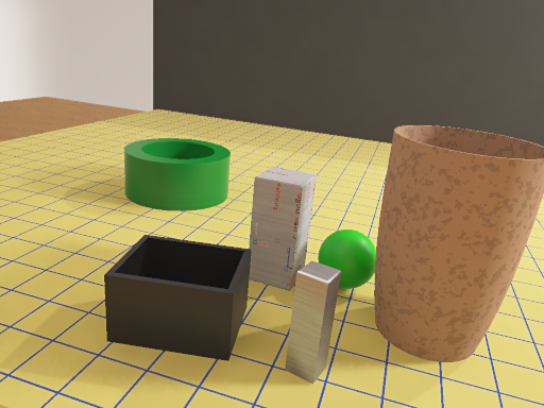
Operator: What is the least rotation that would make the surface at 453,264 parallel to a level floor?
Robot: 86 deg.
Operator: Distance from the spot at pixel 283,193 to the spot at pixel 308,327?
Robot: 100 millimetres.
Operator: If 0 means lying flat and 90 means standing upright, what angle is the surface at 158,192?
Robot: 90 deg.
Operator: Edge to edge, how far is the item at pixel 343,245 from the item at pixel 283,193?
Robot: 10 millimetres.
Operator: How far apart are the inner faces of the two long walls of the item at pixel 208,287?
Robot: 47 millimetres.
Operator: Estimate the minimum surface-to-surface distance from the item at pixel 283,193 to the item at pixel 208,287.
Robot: 32 millimetres.
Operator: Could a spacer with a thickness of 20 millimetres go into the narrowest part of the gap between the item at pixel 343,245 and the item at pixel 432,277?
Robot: No.
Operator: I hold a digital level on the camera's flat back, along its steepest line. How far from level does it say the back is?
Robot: 70 deg.
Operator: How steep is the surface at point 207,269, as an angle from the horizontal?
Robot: 90 deg.
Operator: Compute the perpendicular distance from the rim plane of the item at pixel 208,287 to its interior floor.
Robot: 38 millimetres.
